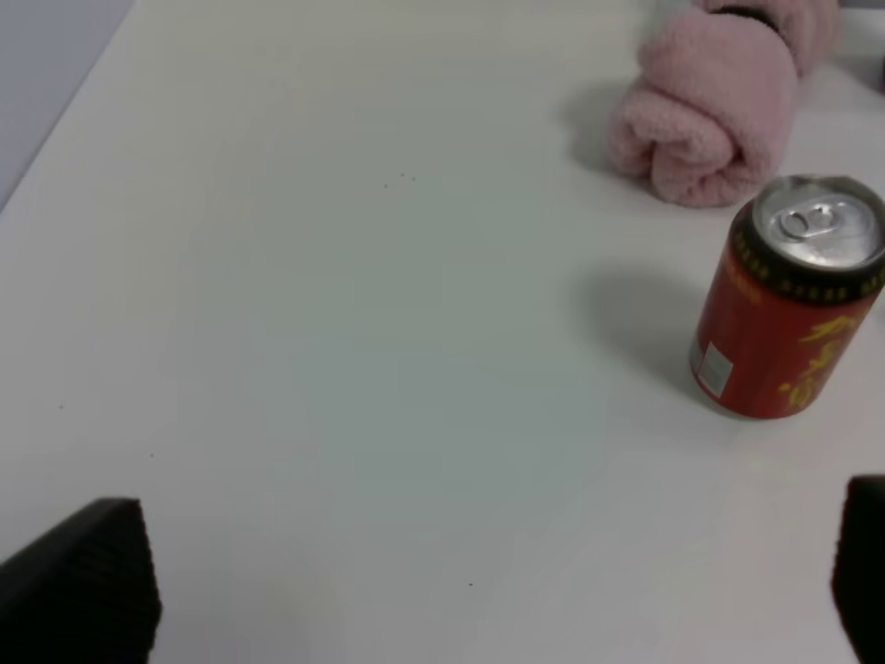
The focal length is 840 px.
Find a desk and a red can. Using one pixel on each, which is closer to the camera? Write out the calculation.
Desk: pixel (347, 347), depth: about 45.1 cm
Red can: pixel (783, 318), depth: about 35.4 cm
Depths: 35.4 < 45.1
Answer: red can
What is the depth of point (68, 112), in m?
0.578
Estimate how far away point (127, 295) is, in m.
0.477
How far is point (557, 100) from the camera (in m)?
0.578
